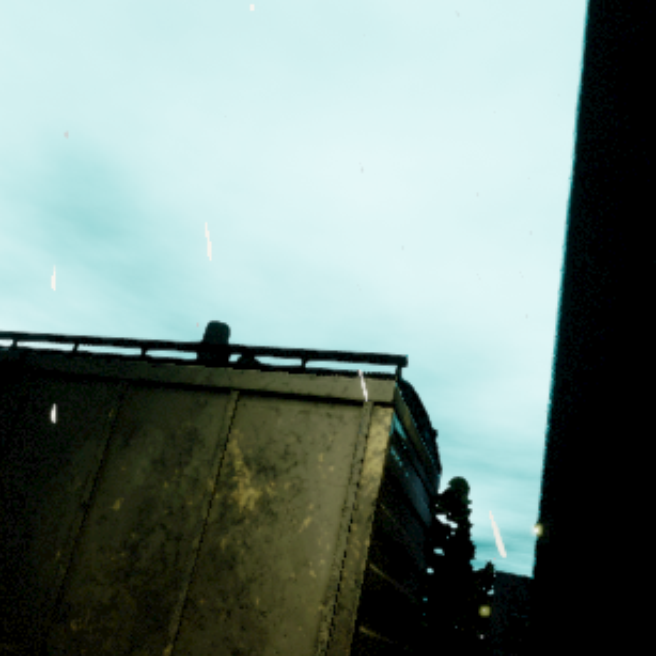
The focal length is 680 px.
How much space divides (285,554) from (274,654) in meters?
0.81

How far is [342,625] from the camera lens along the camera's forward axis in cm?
536

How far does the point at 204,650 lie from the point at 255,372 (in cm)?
256

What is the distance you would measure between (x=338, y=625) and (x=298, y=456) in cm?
149

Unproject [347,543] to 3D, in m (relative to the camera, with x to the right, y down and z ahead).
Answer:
(0.13, 1.83, 5.66)

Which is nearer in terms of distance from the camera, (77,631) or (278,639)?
(278,639)

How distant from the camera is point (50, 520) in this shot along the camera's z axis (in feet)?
21.4

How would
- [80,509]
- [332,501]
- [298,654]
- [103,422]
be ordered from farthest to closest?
[103,422]
[80,509]
[332,501]
[298,654]

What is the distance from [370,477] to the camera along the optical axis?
19.3 feet

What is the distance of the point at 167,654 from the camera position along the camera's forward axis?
5549mm

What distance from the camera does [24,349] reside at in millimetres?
7605

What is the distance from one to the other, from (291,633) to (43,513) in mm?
2913

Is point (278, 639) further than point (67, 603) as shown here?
No

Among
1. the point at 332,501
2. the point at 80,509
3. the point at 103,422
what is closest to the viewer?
the point at 332,501

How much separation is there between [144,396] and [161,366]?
362mm

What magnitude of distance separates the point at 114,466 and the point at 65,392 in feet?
3.93

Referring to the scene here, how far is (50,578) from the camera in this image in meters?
6.22

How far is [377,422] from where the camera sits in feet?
20.1

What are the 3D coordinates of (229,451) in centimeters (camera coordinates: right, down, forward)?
(-96, 121, 636)

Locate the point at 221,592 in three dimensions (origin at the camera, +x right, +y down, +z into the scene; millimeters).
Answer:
(-952, 2334, 5739)

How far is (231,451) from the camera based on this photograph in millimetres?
6359

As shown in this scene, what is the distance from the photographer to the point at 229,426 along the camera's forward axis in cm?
644

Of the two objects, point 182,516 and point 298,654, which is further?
point 182,516
